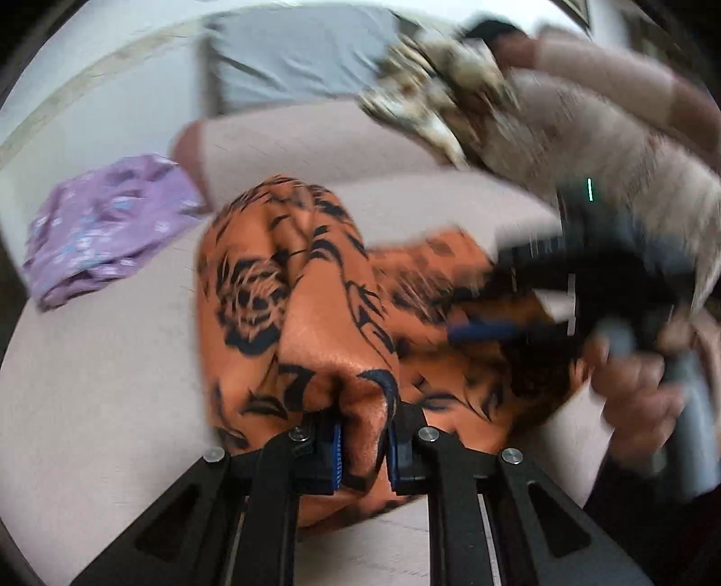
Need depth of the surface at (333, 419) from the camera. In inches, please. 3.4 in
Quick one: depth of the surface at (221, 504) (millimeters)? 50 mm
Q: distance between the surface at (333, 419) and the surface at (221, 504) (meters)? 0.046 m
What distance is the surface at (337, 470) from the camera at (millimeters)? 68 mm
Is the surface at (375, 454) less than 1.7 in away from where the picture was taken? no
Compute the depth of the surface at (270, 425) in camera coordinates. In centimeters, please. 10.7 cm
